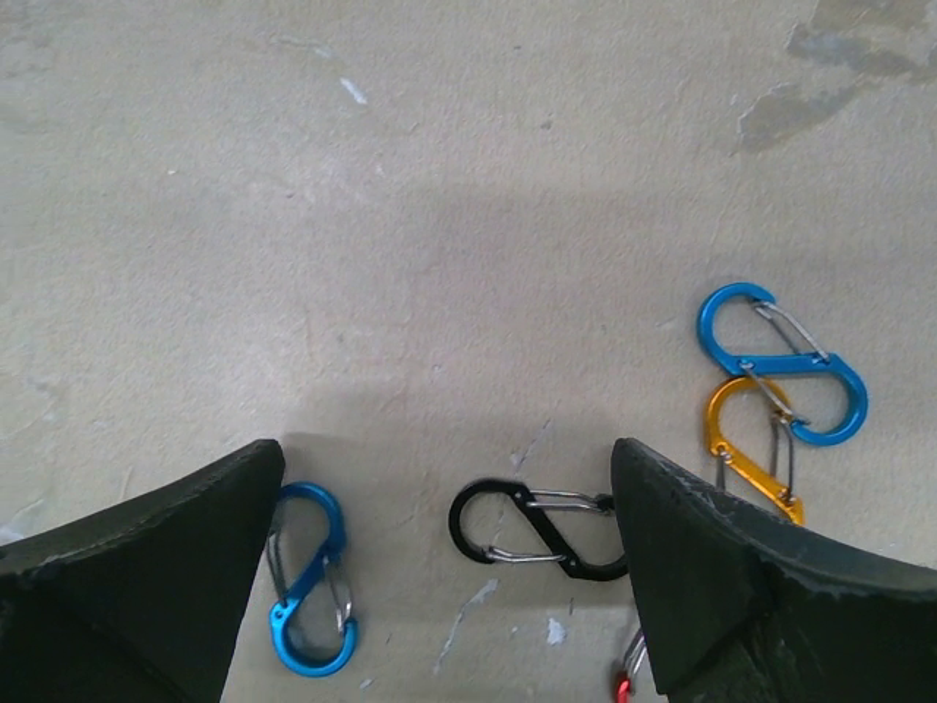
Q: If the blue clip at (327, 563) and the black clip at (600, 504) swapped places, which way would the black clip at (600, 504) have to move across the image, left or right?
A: Left.
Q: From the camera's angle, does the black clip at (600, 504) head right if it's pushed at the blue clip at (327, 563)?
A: No.
